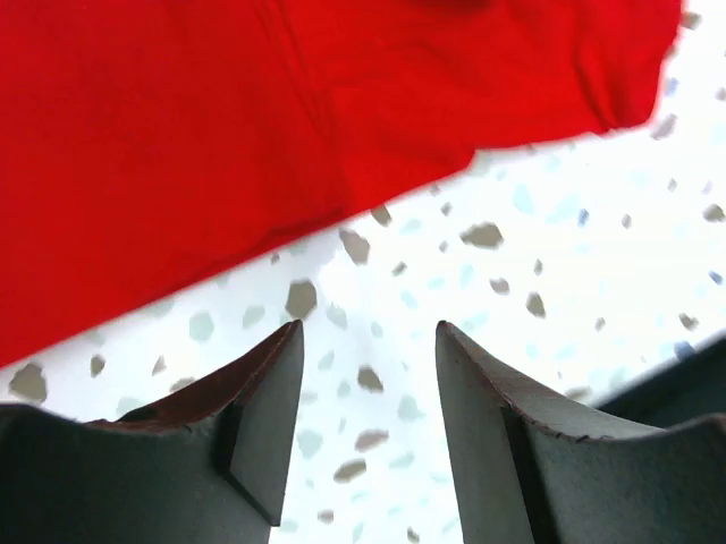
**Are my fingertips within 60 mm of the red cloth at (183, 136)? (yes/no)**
no

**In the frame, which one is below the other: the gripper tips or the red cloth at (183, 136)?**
the gripper tips

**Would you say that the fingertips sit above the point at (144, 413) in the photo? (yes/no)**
yes

